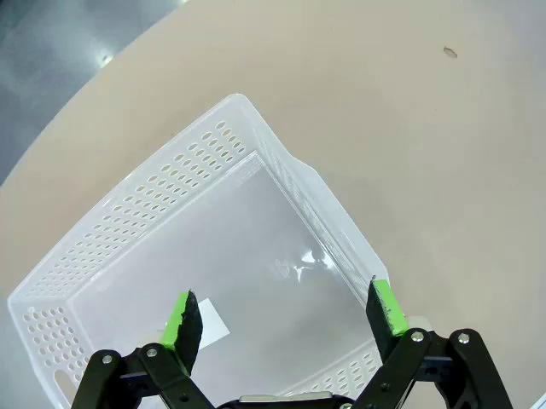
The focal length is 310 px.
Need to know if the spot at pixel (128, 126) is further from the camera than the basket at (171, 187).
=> Yep.
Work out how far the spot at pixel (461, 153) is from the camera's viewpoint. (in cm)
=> Close to 23.0 centimeters.
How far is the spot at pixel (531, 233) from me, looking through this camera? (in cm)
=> I'd estimate 21.1 centimeters.
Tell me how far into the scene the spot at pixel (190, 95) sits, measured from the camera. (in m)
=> That's 0.271 meters.
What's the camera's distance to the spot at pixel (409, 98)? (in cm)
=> It's 24.1 centimeters away.
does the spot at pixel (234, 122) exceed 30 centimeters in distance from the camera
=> Nope.
